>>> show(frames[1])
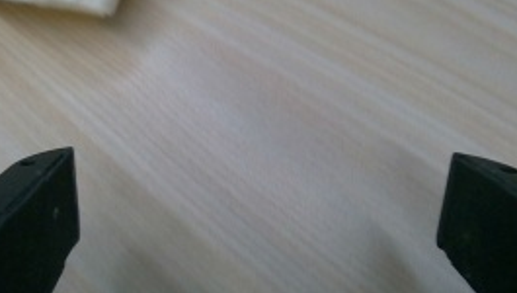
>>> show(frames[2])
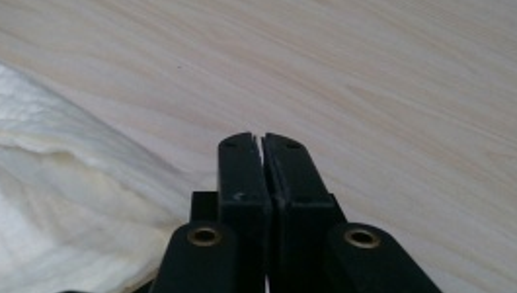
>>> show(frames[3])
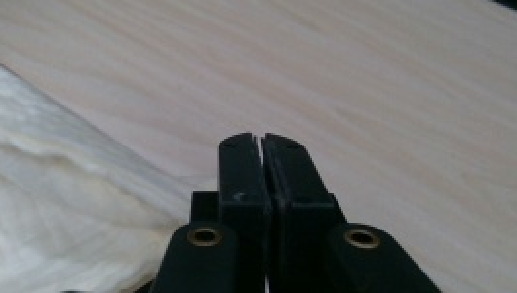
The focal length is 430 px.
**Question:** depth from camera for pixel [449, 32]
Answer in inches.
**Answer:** 11.8 inches

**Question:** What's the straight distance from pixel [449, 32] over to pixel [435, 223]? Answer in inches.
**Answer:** 6.0 inches

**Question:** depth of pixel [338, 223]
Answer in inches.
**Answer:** 3.0 inches

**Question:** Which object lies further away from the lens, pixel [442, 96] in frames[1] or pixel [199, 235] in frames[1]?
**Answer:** pixel [442, 96] in frames[1]

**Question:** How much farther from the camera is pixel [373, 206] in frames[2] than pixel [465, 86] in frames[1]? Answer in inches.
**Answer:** 1.9 inches

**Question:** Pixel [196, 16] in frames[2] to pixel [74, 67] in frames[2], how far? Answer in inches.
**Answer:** 3.0 inches

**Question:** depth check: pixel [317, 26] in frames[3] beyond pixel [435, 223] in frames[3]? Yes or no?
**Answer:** yes

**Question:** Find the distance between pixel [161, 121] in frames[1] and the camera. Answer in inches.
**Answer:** 5.1 inches

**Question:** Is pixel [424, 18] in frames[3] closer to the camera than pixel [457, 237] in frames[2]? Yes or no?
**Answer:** no

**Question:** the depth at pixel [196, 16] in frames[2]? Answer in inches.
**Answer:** 9.5 inches

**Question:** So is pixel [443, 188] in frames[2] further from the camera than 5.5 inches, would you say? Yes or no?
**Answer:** yes

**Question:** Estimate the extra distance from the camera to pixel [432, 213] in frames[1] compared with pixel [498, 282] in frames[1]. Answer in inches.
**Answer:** 1.5 inches

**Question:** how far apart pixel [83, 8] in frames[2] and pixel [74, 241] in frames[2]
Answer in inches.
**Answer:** 5.5 inches

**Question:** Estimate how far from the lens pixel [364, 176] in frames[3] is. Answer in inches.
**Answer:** 8.6 inches

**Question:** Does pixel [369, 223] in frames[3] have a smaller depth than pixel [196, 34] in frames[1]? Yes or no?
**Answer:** no

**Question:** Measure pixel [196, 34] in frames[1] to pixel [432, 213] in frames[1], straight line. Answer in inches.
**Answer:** 3.7 inches

